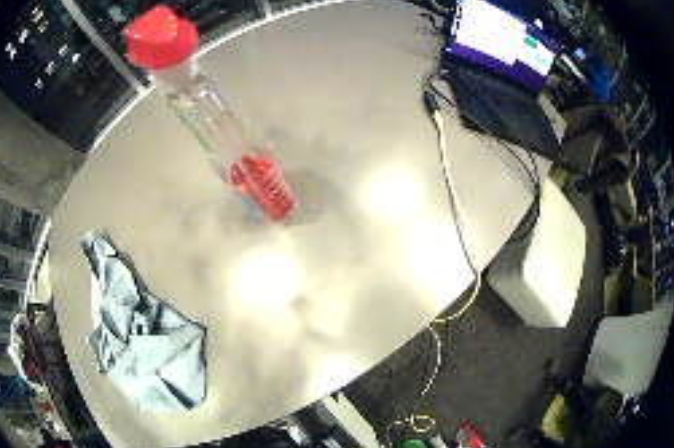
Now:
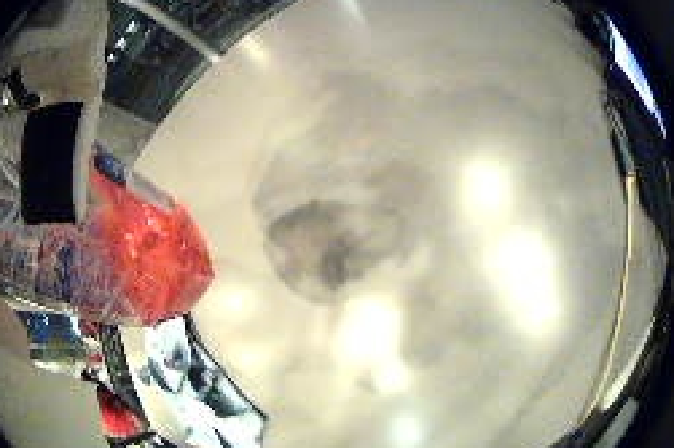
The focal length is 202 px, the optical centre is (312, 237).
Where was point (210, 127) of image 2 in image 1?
[148, 137]
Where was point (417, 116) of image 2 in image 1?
[278, 115]
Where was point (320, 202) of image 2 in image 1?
hidden
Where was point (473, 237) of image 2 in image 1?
[308, 162]
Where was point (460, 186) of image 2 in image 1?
[299, 142]
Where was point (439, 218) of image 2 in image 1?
[288, 158]
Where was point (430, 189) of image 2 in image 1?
[284, 146]
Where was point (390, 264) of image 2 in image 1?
hidden
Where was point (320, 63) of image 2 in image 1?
[227, 91]
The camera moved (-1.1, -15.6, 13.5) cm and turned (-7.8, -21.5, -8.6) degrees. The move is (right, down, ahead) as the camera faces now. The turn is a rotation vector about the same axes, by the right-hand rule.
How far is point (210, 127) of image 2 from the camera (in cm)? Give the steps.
Same point in image 1: (148, 137)
Lens distortion: too large to triangulate
Depth ≈ 35.4 cm
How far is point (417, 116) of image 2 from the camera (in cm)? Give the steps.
Same point in image 1: (278, 115)
Lens distortion: too large to triangulate
Depth ≈ 18.4 cm
